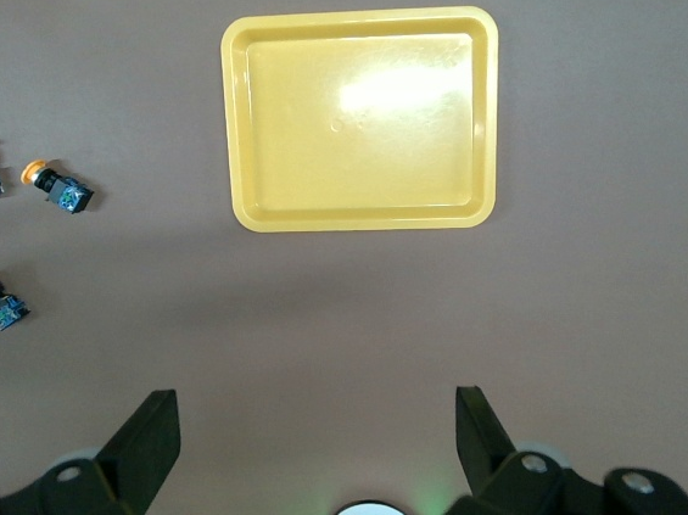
<question>width check, the yellow tray vs 80 cm: is it wider
Return a boolean.</question>
<answer>False</answer>
